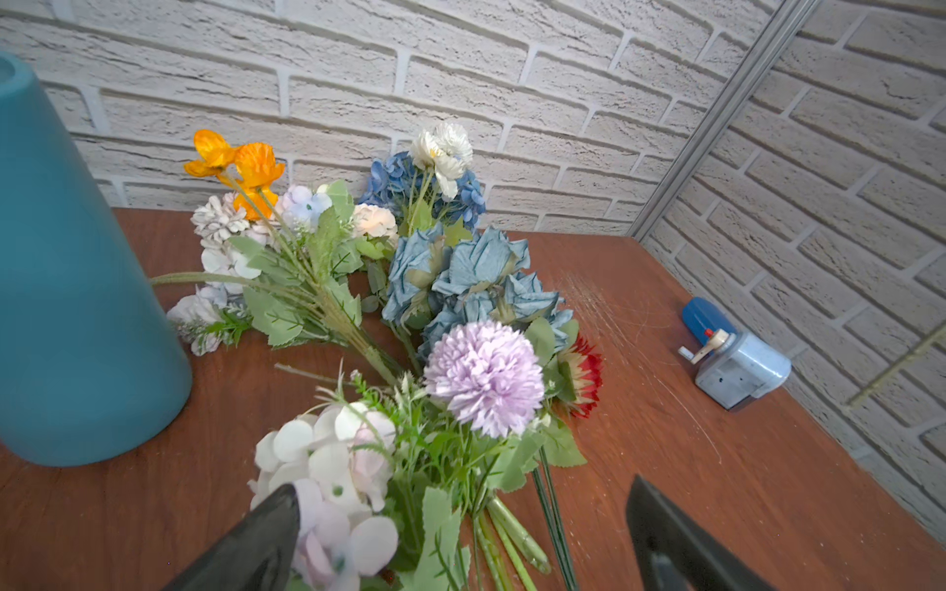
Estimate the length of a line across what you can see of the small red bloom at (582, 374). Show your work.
Real span ≈ 8.3 cm
Endpoints: (578, 335), (587, 416)
Span in the image = √((587 − 578)² + (416 − 335)²) = 81 px
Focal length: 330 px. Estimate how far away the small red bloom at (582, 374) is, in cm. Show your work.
Depth = focal length × real span ÷ span in the image = 330 × 8.3 ÷ 81 = 33.8 cm
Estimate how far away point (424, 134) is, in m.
0.374
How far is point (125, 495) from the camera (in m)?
0.222
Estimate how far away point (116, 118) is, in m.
0.349
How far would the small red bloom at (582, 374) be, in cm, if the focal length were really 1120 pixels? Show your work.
Depth = focal length × real span ÷ span in the image = 1120 × 8.3 ÷ 81 = 114.8 cm
